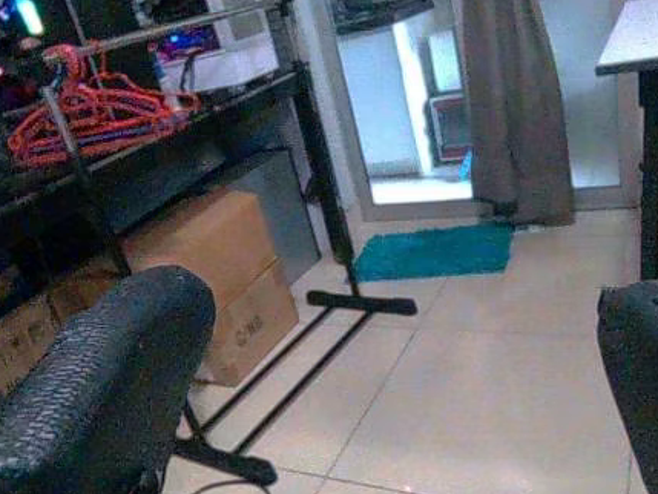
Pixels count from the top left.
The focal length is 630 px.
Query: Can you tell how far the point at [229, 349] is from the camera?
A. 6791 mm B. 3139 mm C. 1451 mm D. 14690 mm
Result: C
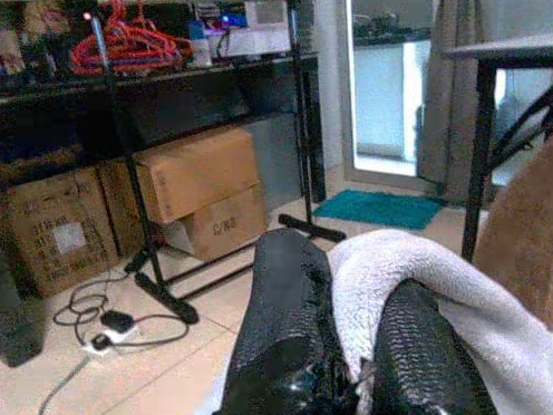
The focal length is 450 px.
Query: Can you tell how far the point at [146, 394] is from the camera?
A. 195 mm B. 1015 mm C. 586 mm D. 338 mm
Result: B
